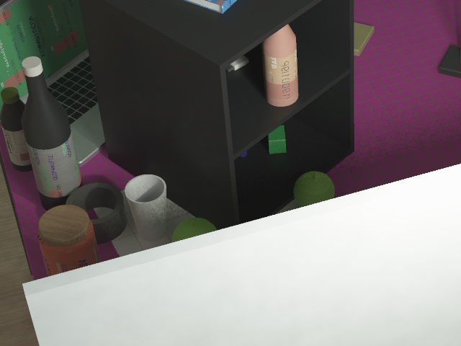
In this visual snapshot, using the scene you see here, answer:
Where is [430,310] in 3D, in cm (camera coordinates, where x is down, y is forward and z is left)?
(18.8, 168.6, -27.3)

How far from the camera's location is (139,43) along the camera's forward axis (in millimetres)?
1895

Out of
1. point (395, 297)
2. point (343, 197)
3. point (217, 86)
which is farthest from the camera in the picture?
point (217, 86)

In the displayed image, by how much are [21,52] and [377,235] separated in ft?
3.19

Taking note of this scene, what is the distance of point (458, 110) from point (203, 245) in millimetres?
902

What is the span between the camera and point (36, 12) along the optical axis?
2277 mm

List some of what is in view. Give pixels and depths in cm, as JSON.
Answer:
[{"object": "bottle", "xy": [280, 68], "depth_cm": 191.6}]

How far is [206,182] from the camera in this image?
78.09 inches

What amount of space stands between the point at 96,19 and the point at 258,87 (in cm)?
28.3

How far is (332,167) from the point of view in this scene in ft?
7.01

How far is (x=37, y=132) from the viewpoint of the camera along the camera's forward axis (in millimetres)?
1981

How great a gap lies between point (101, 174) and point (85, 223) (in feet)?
1.00

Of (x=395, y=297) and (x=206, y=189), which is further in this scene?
(x=206, y=189)

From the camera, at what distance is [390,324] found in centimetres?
167.9

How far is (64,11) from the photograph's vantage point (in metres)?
2.33

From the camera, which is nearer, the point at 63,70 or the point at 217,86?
the point at 217,86

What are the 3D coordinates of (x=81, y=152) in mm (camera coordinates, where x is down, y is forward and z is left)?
(-37, 2201, 267)

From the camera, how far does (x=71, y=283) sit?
1.44 m
